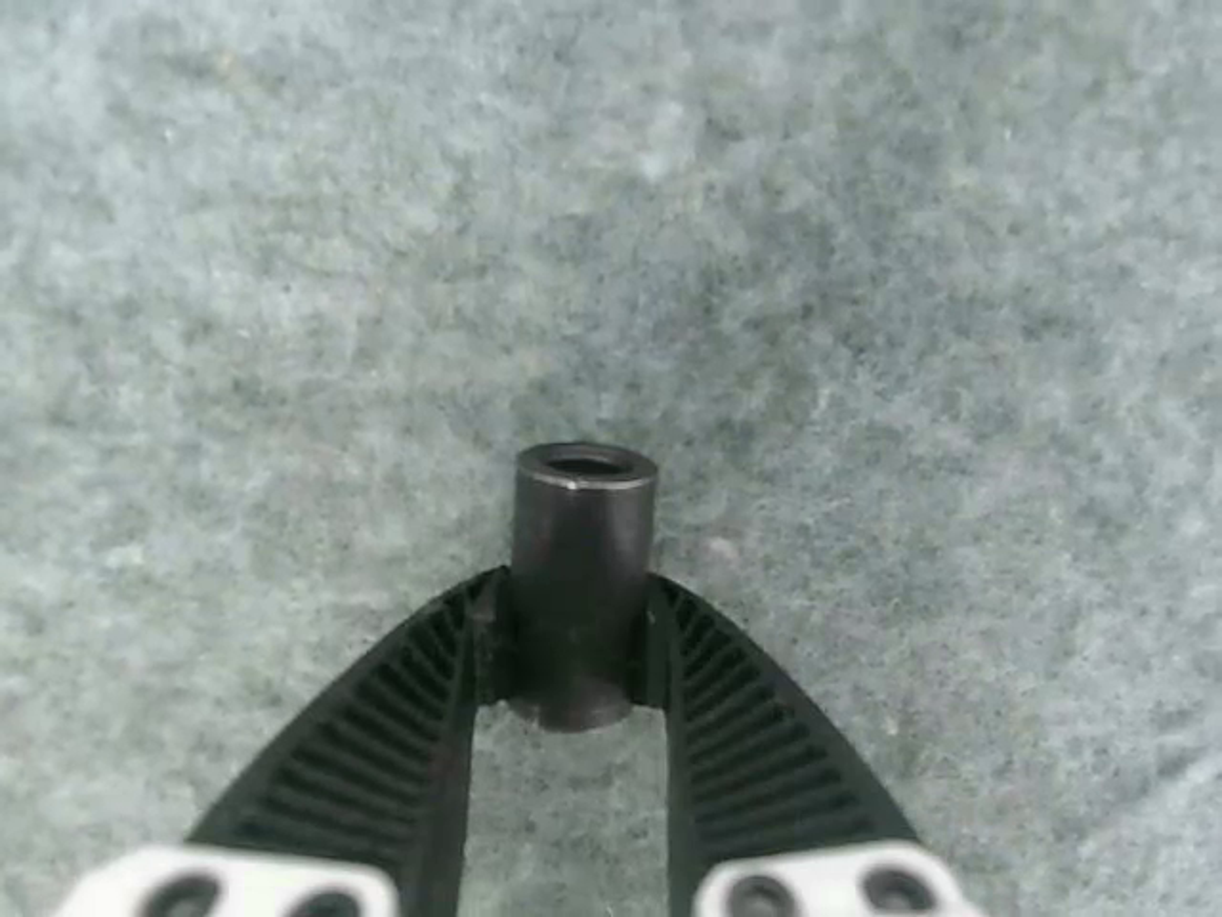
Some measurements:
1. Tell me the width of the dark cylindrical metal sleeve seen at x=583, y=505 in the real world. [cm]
2 cm
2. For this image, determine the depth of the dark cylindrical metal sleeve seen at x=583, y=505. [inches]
4 in
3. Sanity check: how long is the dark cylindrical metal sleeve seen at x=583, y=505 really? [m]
0.04 m
